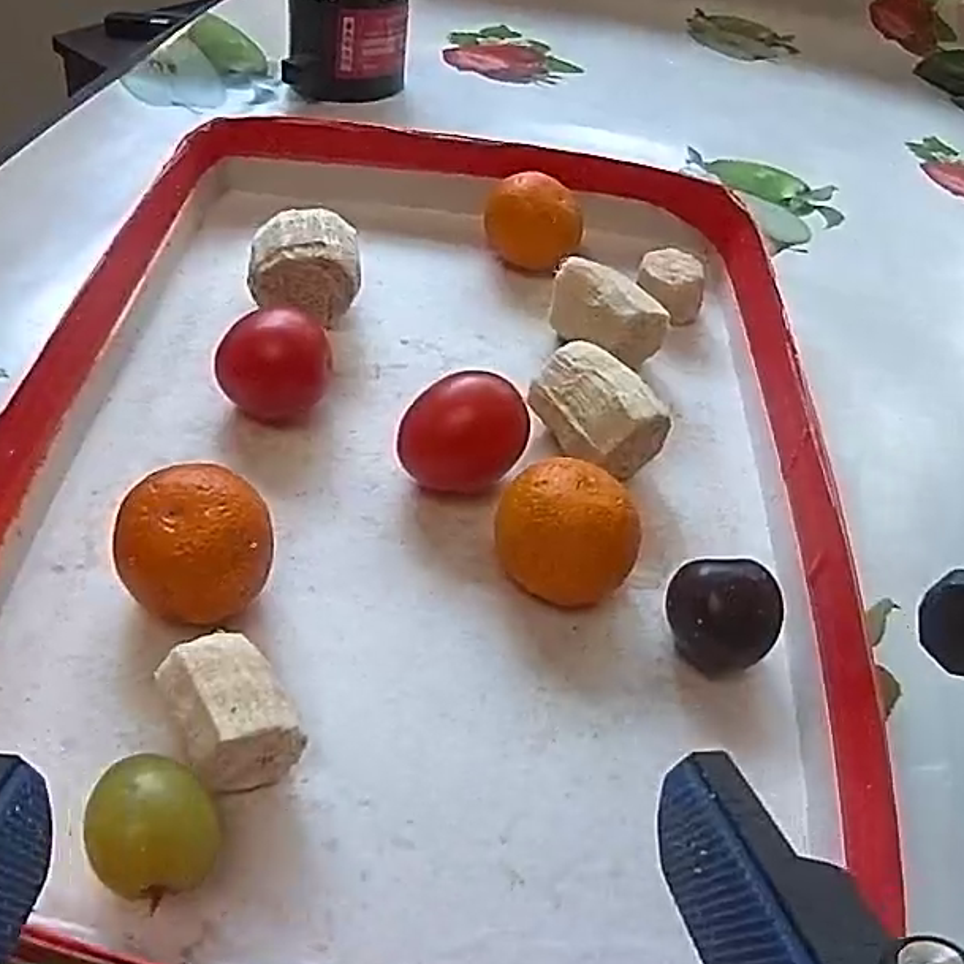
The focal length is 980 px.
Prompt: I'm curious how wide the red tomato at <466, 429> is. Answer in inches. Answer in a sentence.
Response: Width-wise, the red tomato at <466, 429> comes in at 1.3 in.

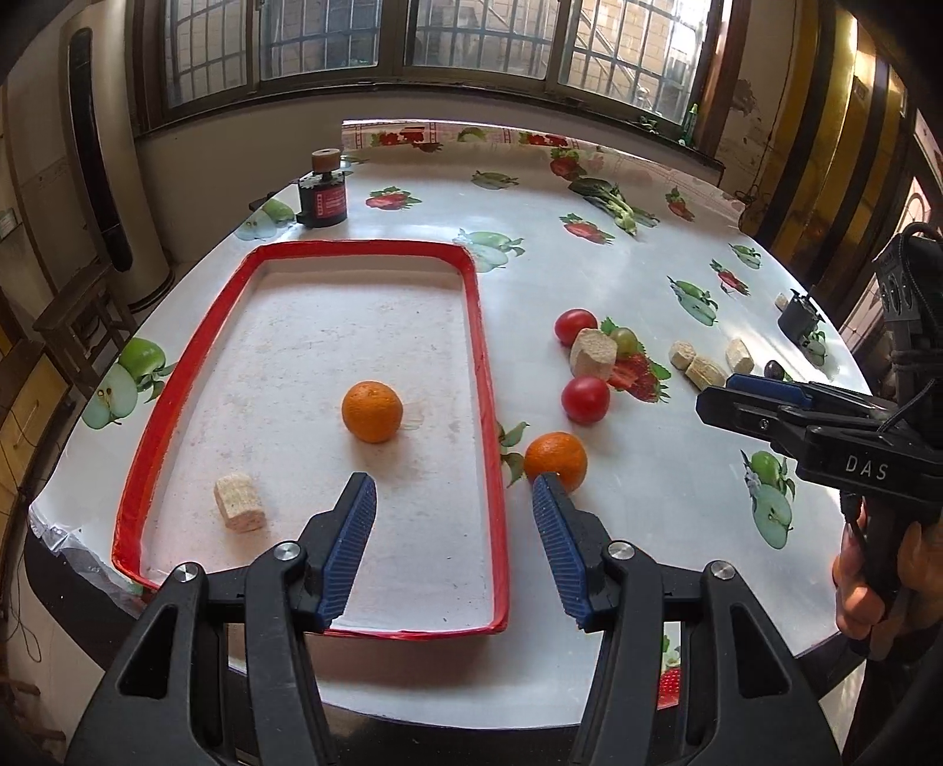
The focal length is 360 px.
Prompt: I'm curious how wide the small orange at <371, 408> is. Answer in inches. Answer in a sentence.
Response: Width-wise, the small orange at <371, 408> comes in at 1.4 in.

